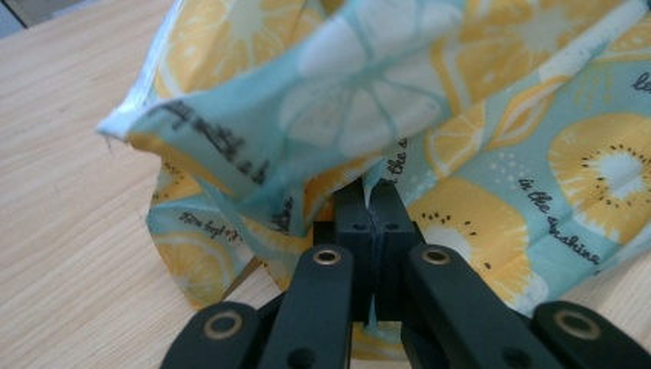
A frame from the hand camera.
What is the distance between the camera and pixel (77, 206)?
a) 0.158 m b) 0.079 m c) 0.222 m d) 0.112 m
c)
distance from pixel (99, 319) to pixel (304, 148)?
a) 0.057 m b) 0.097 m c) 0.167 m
c)
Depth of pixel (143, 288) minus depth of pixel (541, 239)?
0.026 m
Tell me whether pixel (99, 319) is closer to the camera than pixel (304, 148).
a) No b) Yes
a)
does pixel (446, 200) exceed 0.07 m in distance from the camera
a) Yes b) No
a)
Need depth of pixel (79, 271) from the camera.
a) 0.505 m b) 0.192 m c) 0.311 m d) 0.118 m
b)
